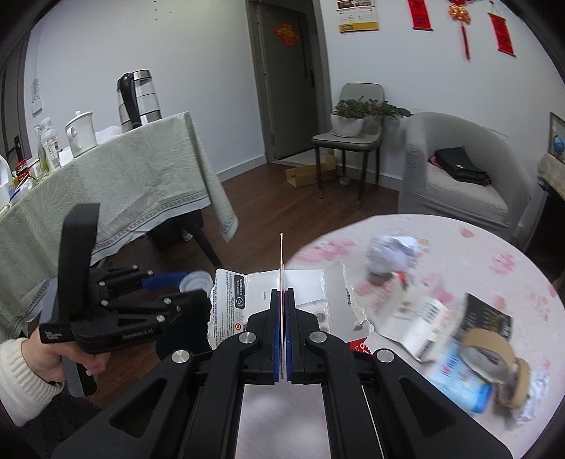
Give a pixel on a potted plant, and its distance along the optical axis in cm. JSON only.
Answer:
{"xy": [349, 120], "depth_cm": 116.6}

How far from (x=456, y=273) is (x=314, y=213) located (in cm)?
116.8

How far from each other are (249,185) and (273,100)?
106.0 centimetres

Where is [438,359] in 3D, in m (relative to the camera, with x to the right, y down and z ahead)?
(0.130, 0.101, 0.123)

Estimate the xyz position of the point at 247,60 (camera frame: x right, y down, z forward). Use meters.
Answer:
(-0.350, -1.805, 1.644)

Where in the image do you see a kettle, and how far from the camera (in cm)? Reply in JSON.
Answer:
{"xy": [138, 96], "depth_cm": 45.3}

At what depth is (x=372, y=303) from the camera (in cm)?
19.8

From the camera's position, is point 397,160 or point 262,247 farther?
point 397,160

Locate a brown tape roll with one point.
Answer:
(494, 357)

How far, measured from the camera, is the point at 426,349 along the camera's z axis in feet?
0.472

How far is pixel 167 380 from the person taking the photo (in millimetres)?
53

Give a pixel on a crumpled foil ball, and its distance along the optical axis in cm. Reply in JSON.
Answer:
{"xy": [391, 254], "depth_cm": 19.0}

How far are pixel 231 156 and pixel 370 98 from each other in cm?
142.3

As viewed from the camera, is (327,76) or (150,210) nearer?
(150,210)

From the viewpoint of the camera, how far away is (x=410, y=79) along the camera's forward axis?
0.977 metres

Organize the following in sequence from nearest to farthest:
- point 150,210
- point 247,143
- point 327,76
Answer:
point 150,210, point 327,76, point 247,143

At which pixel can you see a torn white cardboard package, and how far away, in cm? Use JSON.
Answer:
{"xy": [246, 300], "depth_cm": 13.9}

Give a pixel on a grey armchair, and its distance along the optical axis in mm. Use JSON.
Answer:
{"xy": [459, 166], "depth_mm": 802}

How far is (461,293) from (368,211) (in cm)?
120.5

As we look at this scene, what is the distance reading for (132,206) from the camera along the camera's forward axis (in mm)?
475

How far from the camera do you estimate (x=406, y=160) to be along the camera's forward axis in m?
0.795

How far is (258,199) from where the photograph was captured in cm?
161.9

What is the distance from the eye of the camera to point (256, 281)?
5.73 inches
